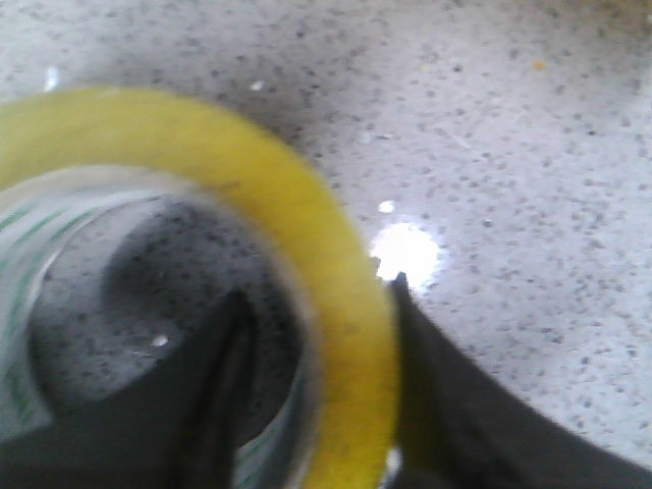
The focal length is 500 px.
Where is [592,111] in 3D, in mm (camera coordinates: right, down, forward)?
(77, -32, 146)

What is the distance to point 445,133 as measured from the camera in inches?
5.67

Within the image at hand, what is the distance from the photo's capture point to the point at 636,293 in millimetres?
146

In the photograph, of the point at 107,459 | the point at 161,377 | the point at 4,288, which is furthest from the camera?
the point at 4,288

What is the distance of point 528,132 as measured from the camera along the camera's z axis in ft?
0.476

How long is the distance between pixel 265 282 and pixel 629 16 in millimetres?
130

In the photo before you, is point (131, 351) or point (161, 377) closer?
point (161, 377)

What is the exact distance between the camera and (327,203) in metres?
0.095

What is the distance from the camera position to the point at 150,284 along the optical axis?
5.55 inches

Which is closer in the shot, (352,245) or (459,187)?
(352,245)

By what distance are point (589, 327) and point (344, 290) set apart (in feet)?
0.297

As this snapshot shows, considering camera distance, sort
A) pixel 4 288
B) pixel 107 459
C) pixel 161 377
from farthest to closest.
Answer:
pixel 4 288
pixel 161 377
pixel 107 459

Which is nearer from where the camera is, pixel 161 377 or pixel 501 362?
pixel 161 377

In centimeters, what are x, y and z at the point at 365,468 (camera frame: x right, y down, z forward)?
(0.7, 4.6, 9.4)

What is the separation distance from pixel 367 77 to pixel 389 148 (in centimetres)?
2.1

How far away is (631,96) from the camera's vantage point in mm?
146

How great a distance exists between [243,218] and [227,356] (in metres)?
0.026

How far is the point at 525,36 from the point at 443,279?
2.91 inches

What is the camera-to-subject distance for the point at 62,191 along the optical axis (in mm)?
99

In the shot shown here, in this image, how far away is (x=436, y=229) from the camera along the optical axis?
144 mm

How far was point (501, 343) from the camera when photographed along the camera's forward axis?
0.145m

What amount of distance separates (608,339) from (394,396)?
0.281 ft

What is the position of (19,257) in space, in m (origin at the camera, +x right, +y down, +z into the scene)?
(-0.076, 0.009, 0.124)
